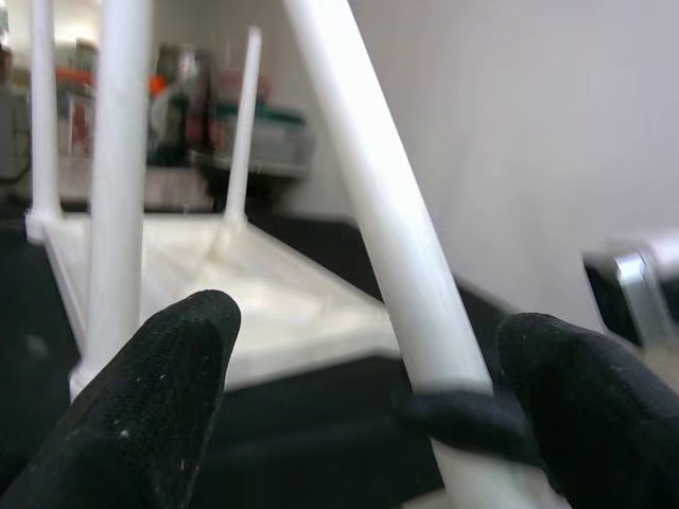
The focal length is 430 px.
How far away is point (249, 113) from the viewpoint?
0.855m

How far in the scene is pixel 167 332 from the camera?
74 millimetres

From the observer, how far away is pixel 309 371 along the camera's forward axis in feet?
1.598

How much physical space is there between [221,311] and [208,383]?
1.5 centimetres

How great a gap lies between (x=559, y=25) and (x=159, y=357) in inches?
38.22

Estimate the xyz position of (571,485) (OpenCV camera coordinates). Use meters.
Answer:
(0.038, 0.039, 0.075)

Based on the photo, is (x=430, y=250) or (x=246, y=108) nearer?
(x=430, y=250)

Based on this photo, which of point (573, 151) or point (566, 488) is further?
point (573, 151)

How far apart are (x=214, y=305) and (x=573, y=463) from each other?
71mm

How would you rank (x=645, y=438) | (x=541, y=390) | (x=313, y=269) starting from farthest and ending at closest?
1. (x=313, y=269)
2. (x=541, y=390)
3. (x=645, y=438)

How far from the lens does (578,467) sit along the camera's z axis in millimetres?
73

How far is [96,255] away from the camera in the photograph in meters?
0.311

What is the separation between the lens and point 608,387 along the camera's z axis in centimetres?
6.8

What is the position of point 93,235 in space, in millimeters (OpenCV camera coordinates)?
(-177, -12, 309)

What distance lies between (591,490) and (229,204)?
89.3cm

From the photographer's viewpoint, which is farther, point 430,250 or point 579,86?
point 579,86

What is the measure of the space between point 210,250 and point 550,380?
28.77 inches

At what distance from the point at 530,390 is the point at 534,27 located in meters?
0.952

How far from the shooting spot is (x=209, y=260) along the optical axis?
28.30 inches

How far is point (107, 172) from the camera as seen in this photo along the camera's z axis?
0.992ft

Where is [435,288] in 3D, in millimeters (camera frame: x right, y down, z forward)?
(37, 15, 181)

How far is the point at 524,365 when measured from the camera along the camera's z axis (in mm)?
90

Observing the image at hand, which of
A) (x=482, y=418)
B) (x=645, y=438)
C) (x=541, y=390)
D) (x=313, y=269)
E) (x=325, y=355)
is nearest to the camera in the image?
(x=645, y=438)
